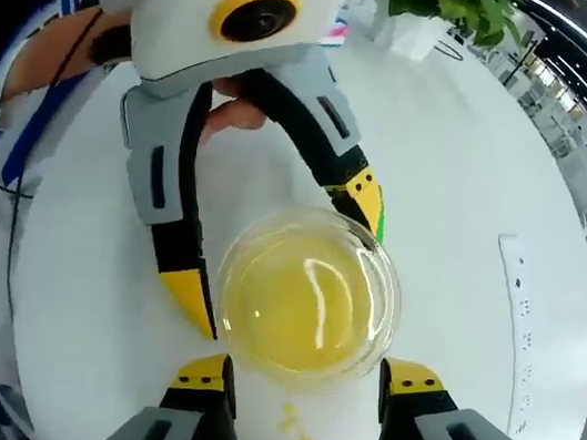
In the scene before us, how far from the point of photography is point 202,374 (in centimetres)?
7.4

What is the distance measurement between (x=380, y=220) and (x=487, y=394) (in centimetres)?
20.5

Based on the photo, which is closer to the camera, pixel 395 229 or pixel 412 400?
pixel 412 400

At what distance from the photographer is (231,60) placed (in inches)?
2.92

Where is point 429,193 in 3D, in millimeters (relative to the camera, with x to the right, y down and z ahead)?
(130, -29, 200)

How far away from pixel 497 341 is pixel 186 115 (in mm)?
294

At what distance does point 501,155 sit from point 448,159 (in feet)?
0.567

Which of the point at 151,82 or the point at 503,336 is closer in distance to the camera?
the point at 151,82

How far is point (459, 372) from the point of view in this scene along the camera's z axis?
126 mm

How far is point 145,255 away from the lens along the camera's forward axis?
5.72 inches

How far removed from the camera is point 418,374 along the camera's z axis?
2.90 inches

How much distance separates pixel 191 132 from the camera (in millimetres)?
94

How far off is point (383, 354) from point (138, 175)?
0.576ft

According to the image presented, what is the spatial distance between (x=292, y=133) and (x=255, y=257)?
0.080 m

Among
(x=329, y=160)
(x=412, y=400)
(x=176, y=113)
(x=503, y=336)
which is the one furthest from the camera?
(x=503, y=336)

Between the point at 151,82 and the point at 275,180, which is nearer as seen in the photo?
the point at 151,82

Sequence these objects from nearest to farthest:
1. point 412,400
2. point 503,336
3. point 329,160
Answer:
point 412,400
point 329,160
point 503,336

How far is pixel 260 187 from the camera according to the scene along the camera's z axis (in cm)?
17.9

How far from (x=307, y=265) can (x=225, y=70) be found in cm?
12.1

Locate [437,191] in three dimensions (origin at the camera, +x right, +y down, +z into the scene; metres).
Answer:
(0.143, -0.033, 0.203)

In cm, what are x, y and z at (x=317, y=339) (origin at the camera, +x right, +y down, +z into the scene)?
(1.4, 7.4, 13.2)

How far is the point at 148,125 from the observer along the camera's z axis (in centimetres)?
8.1

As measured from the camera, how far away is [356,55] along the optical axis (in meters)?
0.319
